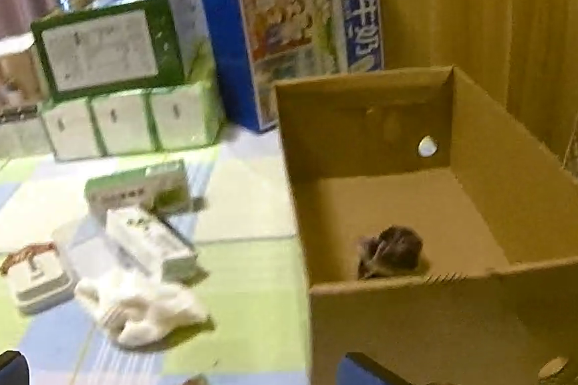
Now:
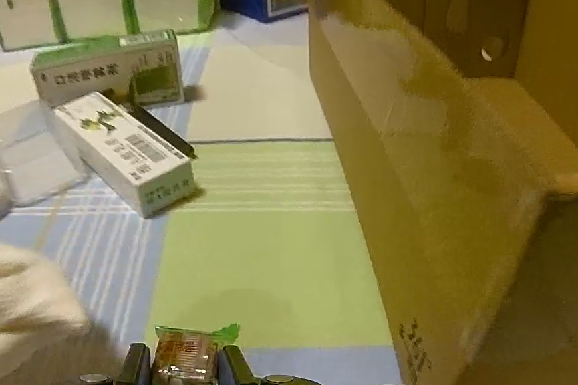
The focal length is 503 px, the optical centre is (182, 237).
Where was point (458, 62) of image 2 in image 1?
[398, 161]
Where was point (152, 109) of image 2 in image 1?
[169, 218]
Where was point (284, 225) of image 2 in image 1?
[252, 299]
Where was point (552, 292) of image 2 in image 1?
[339, 336]
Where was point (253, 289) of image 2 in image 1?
[228, 340]
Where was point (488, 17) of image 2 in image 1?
[420, 124]
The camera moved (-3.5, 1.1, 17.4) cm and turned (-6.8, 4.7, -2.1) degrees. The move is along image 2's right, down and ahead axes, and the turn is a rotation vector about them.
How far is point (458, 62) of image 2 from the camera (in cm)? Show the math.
In image 1: (398, 161)
Lens distortion: too large to triangulate
Depth ≈ 38.8 cm
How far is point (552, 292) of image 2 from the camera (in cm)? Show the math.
In image 1: (339, 336)
Lens distortion: too large to triangulate
Depth ≈ 10.7 cm
